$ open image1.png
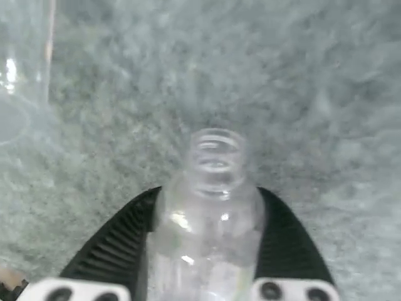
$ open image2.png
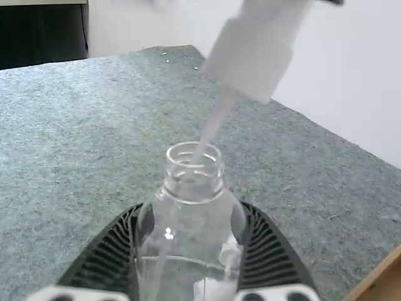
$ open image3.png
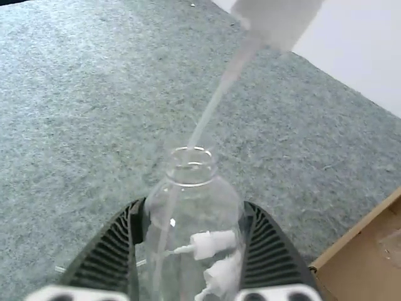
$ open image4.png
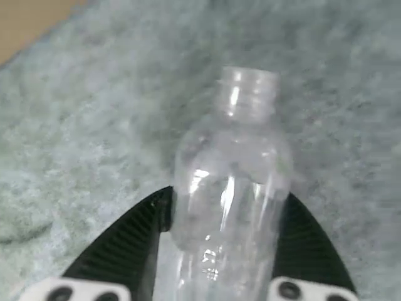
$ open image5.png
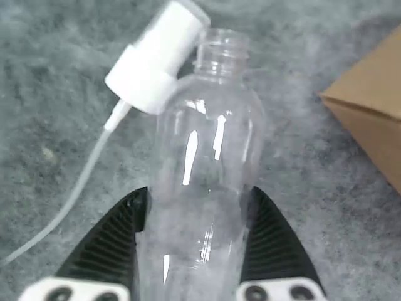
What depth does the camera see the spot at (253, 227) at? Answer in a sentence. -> The spot at (253, 227) appears at a camera distance of 4.2 in.
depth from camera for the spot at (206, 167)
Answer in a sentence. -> The camera is separated from the spot at (206, 167) by 5.0 in.
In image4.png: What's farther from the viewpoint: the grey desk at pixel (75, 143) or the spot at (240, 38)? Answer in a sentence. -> Comparing how far the grey desk at pixel (75, 143) and the spot at (240, 38) are from the camera, the farther is the grey desk at pixel (75, 143).
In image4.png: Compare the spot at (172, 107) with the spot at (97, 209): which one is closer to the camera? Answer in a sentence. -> Measured from the camera, the closer of the spot at (172, 107) and the spot at (97, 209) is the spot at (172, 107).
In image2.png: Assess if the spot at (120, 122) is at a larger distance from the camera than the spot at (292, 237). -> Yes.
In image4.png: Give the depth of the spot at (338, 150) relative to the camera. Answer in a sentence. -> The spot at (338, 150) lies at roughly 4.9 in from the camera.
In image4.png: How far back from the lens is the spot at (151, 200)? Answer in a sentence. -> The spot at (151, 200) appears at a camera distance of 4.7 in.
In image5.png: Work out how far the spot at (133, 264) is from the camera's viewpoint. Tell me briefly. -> The spot at (133, 264) sits 3.5 in from the camera.
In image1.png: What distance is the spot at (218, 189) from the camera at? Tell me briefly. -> The depth of the spot at (218, 189) is 4.5 in.
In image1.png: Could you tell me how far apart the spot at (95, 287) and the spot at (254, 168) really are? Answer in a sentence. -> As the crow flies, the spot at (95, 287) to the spot at (254, 168) is 2.9 in.
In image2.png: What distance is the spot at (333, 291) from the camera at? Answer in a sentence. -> The distance between the lens and the spot at (333, 291) is 9.6 in.
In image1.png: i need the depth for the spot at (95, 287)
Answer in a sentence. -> The camera is separated from the spot at (95, 287) by 2.9 in.
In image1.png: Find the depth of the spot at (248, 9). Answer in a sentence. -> Relative to the camera, the spot at (248, 9) sits at a depth of 3.7 in.
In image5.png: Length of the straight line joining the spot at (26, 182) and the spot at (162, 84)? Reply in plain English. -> Straight-line distance, the spot at (26, 182) to the spot at (162, 84): 3.3 in.
